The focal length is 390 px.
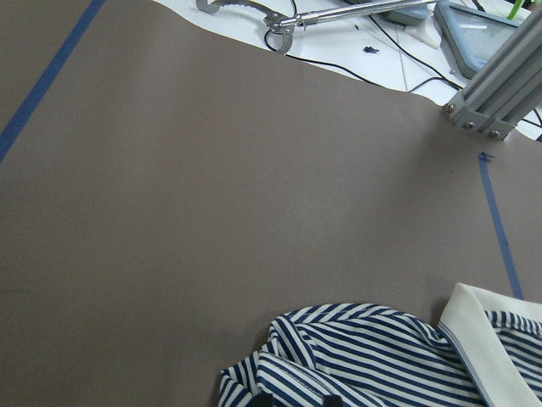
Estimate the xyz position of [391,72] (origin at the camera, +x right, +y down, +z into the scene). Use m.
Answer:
(0.200, -0.221, 0.654)

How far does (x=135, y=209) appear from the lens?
0.857 ft

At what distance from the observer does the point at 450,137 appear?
411 mm

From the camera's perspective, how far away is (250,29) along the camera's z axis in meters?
0.60

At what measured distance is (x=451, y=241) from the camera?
33.3 centimetres

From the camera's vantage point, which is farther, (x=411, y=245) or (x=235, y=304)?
(x=411, y=245)

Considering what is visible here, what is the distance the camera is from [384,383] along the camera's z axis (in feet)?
0.80

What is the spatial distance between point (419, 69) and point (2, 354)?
2.289ft

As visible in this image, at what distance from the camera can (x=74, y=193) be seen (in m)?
0.25

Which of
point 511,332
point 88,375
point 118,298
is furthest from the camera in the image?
point 511,332

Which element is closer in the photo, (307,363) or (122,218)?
(307,363)

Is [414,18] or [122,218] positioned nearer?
[122,218]

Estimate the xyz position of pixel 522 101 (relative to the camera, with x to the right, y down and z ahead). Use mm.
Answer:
(250, -104, 390)

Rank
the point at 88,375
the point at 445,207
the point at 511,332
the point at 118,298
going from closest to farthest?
the point at 88,375, the point at 118,298, the point at 511,332, the point at 445,207

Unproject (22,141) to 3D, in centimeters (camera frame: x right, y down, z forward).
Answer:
(-16.7, -4.3, 26.3)

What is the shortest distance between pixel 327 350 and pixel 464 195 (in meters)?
0.22

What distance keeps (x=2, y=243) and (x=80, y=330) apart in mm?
69

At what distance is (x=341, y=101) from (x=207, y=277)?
23.3 cm

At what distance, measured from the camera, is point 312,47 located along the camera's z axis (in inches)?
24.62

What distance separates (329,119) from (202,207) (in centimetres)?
16.1

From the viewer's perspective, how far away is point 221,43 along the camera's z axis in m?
0.38

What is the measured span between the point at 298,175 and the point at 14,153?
0.20 m

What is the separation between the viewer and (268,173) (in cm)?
31.3
